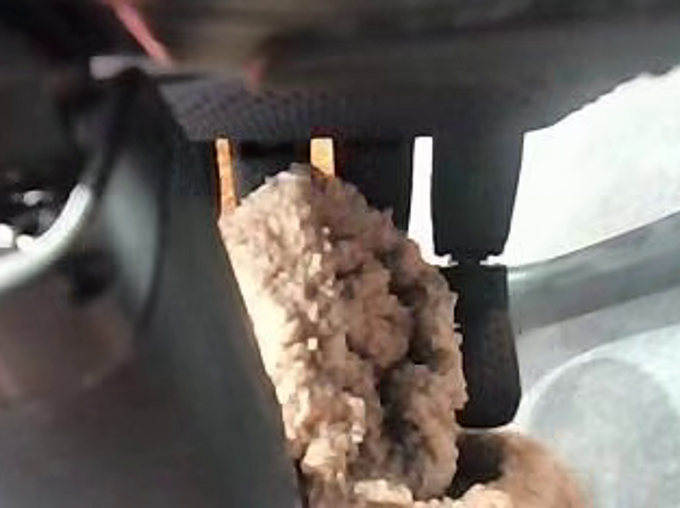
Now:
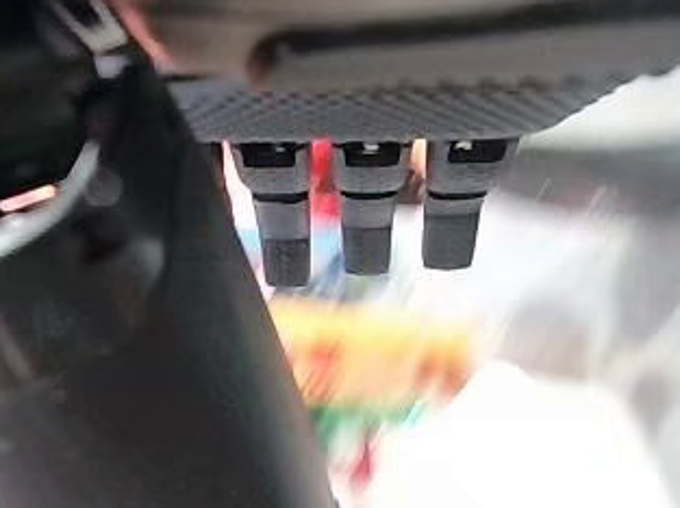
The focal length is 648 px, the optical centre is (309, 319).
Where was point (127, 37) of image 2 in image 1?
on the gripper
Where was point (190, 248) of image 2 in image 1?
on the gripper
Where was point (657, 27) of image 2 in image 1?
on the gripper
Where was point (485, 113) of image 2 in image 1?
on the gripper
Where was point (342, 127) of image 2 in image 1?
on the gripper
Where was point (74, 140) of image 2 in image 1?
on the gripper
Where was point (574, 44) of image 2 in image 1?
on the gripper
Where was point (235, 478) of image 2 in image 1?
on the gripper
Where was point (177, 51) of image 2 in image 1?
on the gripper
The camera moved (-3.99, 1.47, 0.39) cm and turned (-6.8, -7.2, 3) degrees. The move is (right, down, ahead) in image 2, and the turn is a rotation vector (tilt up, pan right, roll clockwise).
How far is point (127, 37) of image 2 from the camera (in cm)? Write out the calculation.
Same point in image 1: it moves with the camera, so can't triangulate
Depth: about 5.5 cm
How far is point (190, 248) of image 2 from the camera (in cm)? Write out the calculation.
Same point in image 1: it moves with the camera, so can't triangulate
Depth: about 5.7 cm
